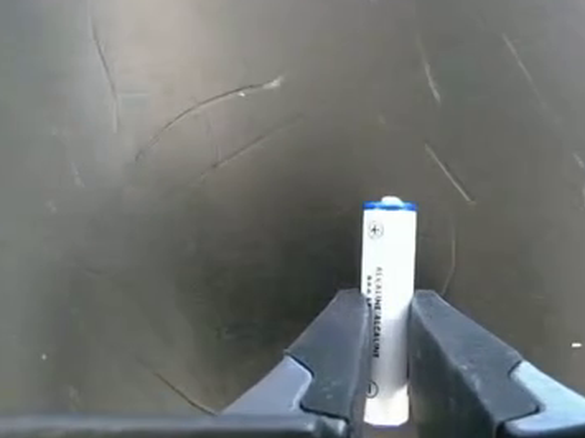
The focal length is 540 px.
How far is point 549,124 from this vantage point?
108 millimetres

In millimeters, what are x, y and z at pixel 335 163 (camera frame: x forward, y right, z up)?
(107, 9, 11)

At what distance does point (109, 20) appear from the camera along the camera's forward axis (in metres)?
0.10

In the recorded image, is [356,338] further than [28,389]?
No

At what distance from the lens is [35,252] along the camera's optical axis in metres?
0.10

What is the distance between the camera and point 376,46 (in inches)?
4.16

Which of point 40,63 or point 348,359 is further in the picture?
point 40,63

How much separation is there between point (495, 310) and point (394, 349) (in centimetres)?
2.7

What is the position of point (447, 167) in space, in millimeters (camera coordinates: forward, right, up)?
(108, 32, 11)

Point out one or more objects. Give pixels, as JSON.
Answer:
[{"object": "blue band", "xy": [389, 206]}]

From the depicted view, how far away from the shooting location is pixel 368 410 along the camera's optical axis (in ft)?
0.32

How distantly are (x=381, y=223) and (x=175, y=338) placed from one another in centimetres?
4.6

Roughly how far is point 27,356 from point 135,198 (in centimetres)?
3.7

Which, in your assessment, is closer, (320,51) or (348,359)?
(348,359)

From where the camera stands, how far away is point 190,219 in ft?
0.35

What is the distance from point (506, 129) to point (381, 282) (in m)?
0.04

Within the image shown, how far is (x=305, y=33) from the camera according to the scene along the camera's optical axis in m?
0.10

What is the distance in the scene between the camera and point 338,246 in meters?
0.11
